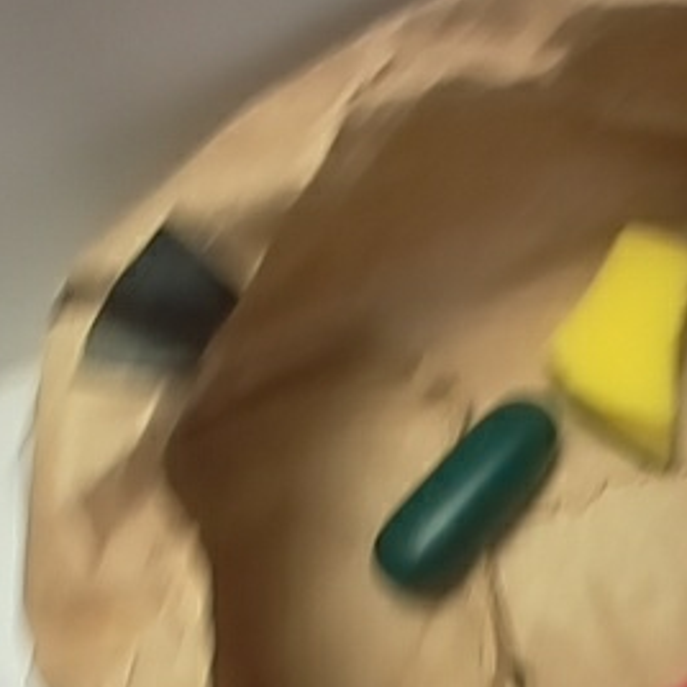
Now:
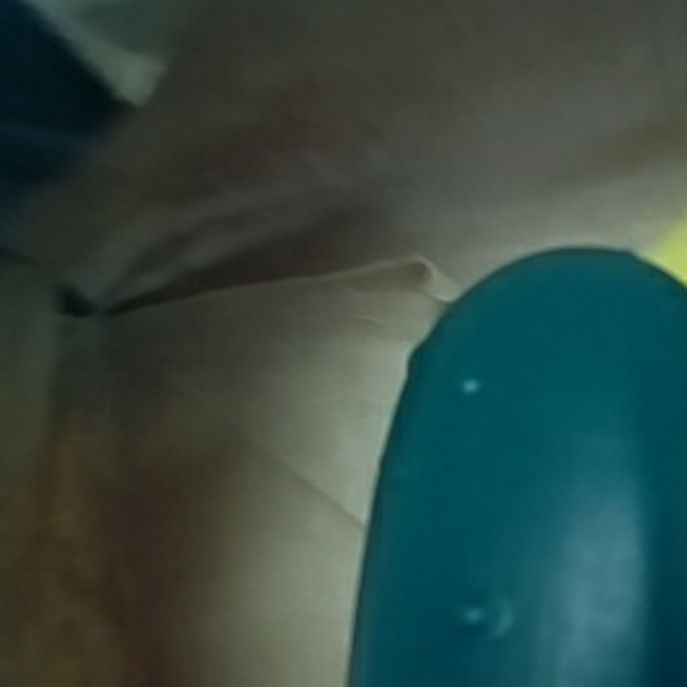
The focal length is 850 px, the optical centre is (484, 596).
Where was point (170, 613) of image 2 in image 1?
[261, 635]
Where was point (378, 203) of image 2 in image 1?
[367, 328]
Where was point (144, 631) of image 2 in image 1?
[244, 652]
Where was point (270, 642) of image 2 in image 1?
[337, 642]
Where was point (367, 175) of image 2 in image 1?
[357, 310]
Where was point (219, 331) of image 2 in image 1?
[267, 432]
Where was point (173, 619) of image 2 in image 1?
[263, 639]
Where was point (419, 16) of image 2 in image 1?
[382, 205]
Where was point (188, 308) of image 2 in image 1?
[243, 419]
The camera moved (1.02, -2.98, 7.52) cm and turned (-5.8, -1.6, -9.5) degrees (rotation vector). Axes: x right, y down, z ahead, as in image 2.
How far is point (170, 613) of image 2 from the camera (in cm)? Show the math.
Same point in image 1: (261, 635)
Lens distortion: small
Without the rotation = (261, 635) rotated by (5.8, 1.6, 9.5) degrees = (289, 514)
Disparity in x = 289 - 170 = 119 px
Pixels from centre = 289 - 484 = -195 px
Depth = (focal length * move right - pixels from centre * move ahead) / disparity = (850 * 1.02 - (-195) * 7.52) / 119 = (867 - (-1466.4)) / 119 = 2333.4 / 119 = 19.6 cm
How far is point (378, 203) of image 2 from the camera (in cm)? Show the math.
Same point in image 1: (367, 328)
Lens distortion: small
Without the rotation = (367, 328) rotated by (5.8, 1.6, 9.5) degrees = (442, 217)
Disparity in x = 442 - 378 = 64 px
Pixels from centre = 442 - 484 = -42 px
Depth = (focal length * move right - pixels from centre * move ahead) / disparity = (850 * 1.02 - (-42) * 7.52) / 64 = (867 - (-315.84)) / 64 = 1182.84 / 64 = 18.5 cm
